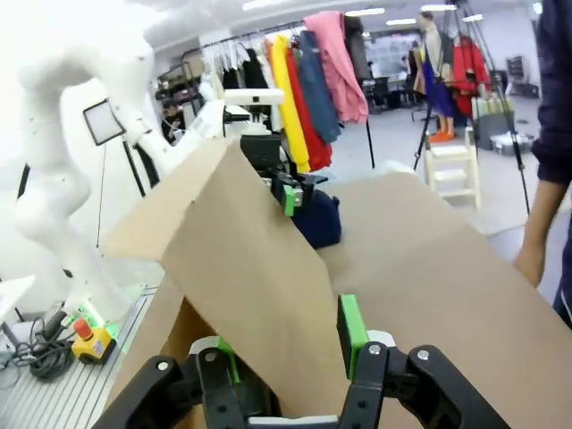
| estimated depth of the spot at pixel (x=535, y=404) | 20 cm |
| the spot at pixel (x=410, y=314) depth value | 38 cm |
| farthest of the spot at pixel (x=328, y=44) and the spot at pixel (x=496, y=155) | The spot at pixel (x=496, y=155) |
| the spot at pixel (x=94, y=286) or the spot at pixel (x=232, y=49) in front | The spot at pixel (x=94, y=286) |
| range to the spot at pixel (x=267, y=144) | 39 cm |
